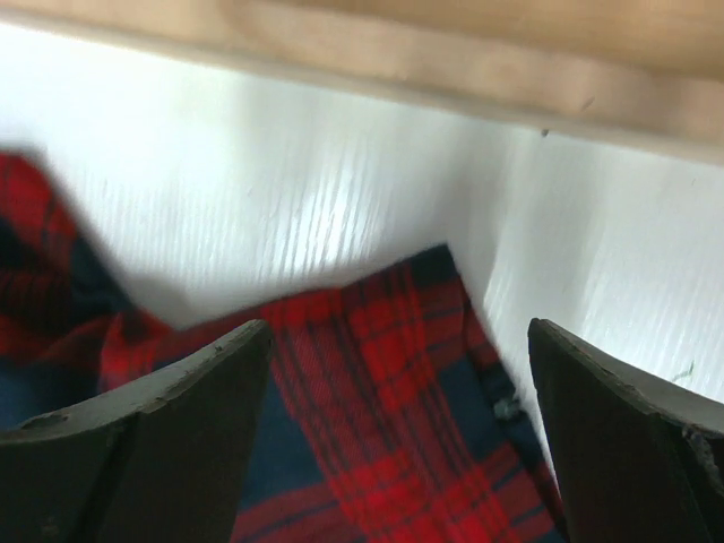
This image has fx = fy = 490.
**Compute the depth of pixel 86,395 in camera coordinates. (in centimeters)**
19.7cm

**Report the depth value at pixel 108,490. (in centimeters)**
7.0cm

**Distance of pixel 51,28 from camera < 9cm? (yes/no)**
no

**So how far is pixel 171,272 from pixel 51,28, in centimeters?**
11.3cm

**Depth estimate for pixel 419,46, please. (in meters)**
0.137m

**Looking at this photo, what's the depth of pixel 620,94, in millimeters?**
127mm

